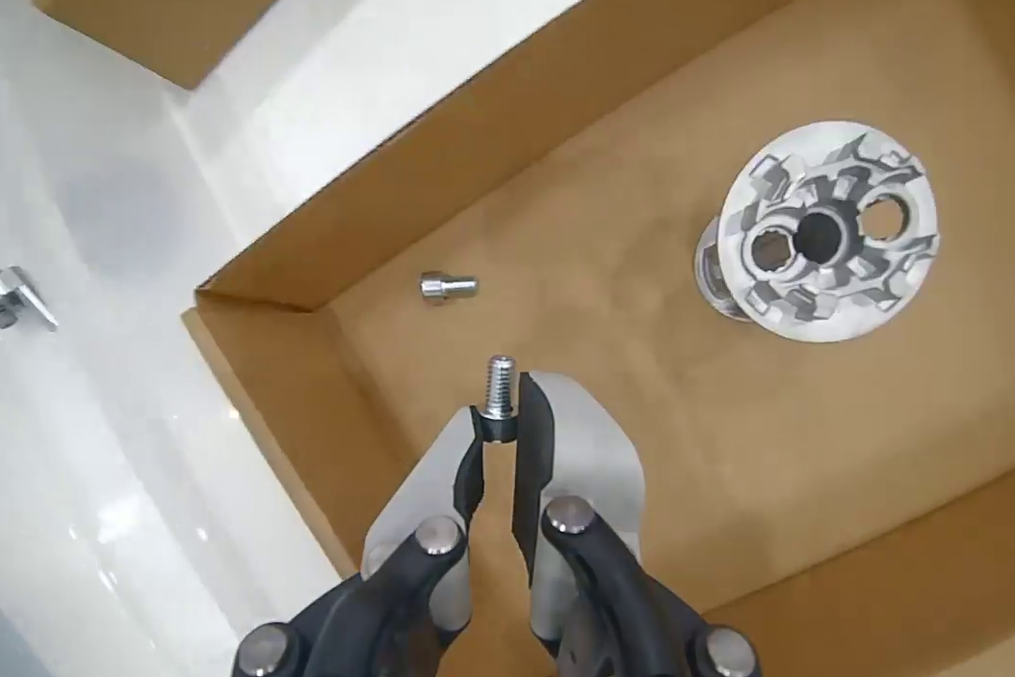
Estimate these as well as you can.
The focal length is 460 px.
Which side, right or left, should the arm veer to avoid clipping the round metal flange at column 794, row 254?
left
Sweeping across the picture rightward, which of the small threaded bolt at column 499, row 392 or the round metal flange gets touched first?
the small threaded bolt
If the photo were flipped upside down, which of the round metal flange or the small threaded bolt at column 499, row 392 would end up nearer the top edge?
the small threaded bolt
